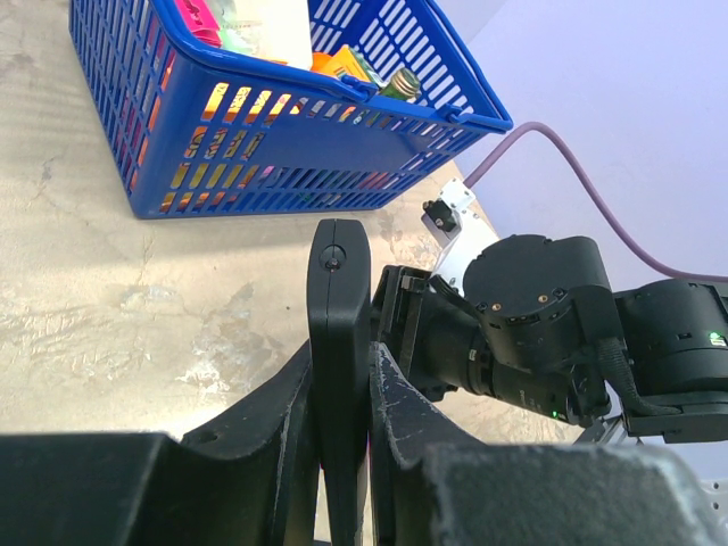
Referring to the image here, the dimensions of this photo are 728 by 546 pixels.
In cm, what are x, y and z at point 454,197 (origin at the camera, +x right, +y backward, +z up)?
(6.1, -32.4, 5.8)

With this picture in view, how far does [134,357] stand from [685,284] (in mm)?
373

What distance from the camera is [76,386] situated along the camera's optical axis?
30.3 cm

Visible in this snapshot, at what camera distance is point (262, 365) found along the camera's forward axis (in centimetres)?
39.8

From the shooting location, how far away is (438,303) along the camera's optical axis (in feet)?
1.046

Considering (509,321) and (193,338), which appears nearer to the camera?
(509,321)

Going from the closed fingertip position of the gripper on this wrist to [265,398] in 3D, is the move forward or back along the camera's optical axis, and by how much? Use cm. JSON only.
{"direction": "back", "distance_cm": 5.5}

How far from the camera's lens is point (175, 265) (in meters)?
0.393

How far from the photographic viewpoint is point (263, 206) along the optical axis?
1.538 feet

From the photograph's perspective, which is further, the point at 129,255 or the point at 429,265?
the point at 429,265

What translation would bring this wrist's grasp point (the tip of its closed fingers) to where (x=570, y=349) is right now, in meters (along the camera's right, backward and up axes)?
(0.111, -0.079, -0.013)

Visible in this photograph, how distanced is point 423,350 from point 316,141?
0.200 m

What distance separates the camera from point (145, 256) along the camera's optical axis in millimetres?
380

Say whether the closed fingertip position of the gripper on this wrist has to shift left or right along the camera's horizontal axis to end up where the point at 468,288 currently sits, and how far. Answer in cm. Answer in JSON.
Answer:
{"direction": "right", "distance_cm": 5.9}

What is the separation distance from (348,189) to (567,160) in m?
0.452

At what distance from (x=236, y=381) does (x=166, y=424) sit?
0.065 m

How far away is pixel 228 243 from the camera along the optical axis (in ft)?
1.442

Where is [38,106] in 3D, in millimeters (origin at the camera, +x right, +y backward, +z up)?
(-293, -386, 150)

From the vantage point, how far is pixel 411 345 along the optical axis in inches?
12.19

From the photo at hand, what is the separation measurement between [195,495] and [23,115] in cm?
46.1

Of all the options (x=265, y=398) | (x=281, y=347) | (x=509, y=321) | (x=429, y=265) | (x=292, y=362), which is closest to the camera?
(x=265, y=398)

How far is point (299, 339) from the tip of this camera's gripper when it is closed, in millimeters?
298

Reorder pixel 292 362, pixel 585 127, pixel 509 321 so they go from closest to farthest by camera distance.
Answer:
pixel 292 362, pixel 509 321, pixel 585 127

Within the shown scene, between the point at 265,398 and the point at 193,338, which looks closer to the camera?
the point at 265,398

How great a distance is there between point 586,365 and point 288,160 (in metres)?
0.287

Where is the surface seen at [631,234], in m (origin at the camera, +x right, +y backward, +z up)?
(0.418, -0.706, 0.067)

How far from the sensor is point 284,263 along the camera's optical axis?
47.2cm
